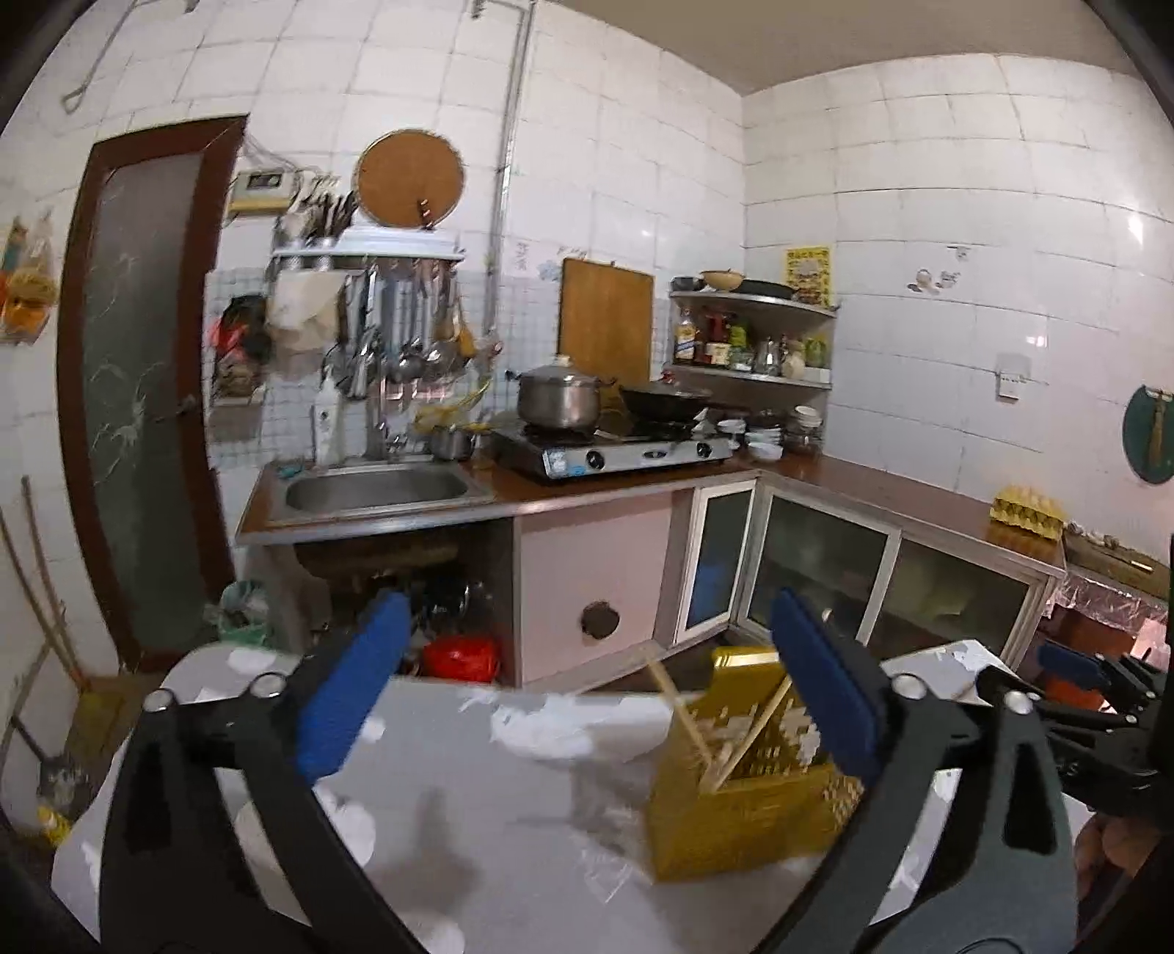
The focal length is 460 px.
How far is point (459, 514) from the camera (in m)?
0.914
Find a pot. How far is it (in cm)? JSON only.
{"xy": [556, 395], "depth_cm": 121.9}
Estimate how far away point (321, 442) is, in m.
1.165
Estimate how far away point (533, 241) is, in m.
1.446
